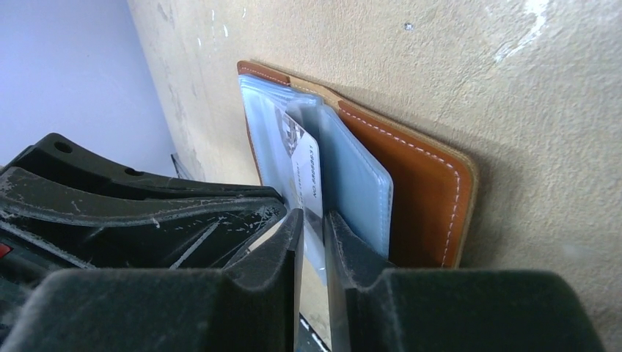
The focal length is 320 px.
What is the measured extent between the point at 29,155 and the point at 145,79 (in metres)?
0.56

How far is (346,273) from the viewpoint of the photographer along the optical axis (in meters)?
0.07

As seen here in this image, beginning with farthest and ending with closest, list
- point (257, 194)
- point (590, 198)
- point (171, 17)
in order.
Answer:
point (171, 17), point (257, 194), point (590, 198)

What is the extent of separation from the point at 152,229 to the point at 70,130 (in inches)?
23.35

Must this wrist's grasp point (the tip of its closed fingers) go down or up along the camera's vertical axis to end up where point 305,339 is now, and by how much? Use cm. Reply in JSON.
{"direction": "down", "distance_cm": 12.7}

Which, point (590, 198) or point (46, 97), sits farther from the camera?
point (46, 97)

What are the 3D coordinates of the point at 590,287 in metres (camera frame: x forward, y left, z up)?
(0.071, -0.062, -0.024)

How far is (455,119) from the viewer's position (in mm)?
86

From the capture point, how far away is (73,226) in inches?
5.28

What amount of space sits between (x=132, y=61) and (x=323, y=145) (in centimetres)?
63.3

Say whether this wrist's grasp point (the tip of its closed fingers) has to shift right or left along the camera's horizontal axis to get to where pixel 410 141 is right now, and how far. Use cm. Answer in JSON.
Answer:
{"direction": "right", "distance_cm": 3.0}

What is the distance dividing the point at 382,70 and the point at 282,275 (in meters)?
0.07

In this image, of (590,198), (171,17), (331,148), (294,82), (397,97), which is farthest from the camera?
(171,17)

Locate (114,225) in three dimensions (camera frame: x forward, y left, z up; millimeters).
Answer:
(137, 88, -19)

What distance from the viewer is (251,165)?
252mm

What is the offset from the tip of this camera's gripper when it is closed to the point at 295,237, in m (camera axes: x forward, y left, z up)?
(-0.043, 0.005, -0.003)

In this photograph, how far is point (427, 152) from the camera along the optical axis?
9.0 cm

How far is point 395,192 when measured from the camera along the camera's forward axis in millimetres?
110

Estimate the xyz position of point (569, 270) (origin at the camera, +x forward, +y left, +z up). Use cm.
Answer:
(7.4, -5.9, -2.1)

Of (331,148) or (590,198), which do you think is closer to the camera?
(590,198)

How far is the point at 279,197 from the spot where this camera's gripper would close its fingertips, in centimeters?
3.4

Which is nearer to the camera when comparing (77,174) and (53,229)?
(53,229)

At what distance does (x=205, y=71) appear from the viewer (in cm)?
27.5

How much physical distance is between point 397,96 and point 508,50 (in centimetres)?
3.6

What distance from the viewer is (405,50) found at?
0.09m

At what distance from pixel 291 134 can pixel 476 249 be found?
83 mm

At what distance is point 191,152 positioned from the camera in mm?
493
